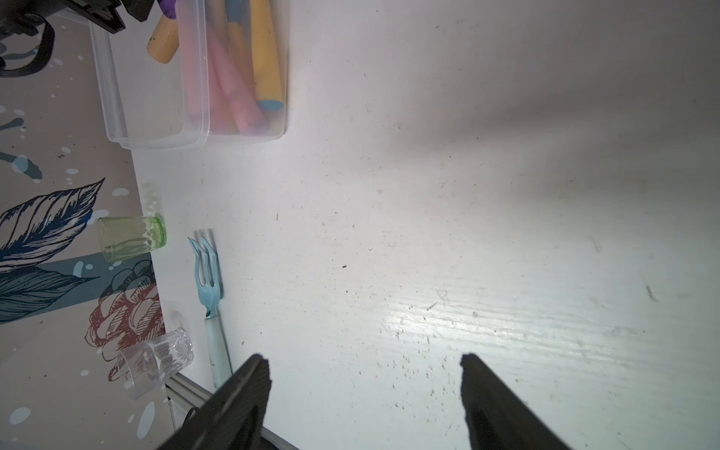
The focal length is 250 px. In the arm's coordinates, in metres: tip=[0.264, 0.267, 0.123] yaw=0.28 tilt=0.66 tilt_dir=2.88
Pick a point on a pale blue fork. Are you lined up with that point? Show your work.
Pale blue fork: pixel (206, 257)
Spot straight below the gripper: (446, 276)
Offset right in the image ≈ -0.357 m
Offset up in the image ≈ -0.039 m (as if seen from straight overhead; perspective puts the point's pixel above the landing spot)
Image right, in the arm's axes = (cos(yaw), sin(yaw)) = (cos(0.28), sin(0.28)) = (0.961, 0.276)
Image up, in the arm's axes = (-sin(yaw), cos(yaw)) = (-0.276, 0.961)
Move = offset right * image right + offset up * image up = -0.357 * (0.961, 0.276) + (-0.039) * (-0.276, 0.961) = (-0.332, -0.136) m
Target = tip + move = (0.264, 0.267) + (-0.332, -0.136) = (-0.068, 0.131) m
Distance to move = sqrt((-0.332)^2 + (-0.136)^2) = 0.359 m
Lined up (within 0.02 m)? 0.359 >= 0.02, so no
